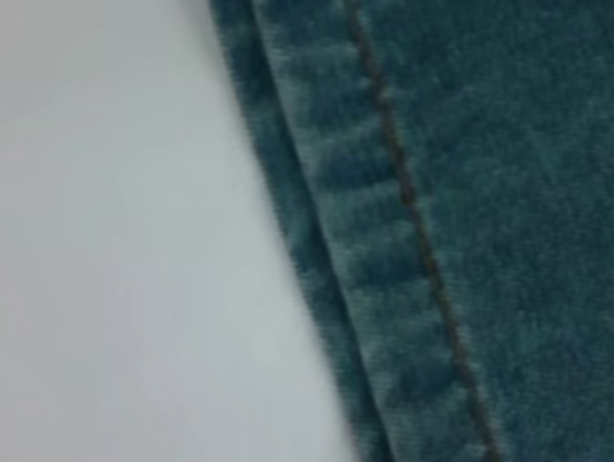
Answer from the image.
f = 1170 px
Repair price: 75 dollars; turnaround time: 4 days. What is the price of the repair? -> 75 dollars
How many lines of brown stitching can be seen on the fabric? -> One
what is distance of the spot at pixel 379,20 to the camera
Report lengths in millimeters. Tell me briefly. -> Its depth is about 201 mm.
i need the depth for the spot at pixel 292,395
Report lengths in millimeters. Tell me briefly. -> 206 mm, roughly.
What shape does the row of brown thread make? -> A long, slightly curved line
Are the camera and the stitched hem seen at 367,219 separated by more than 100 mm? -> Yep.
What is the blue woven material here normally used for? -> It looks like denim, which is normally used to make clothes such as jeans.
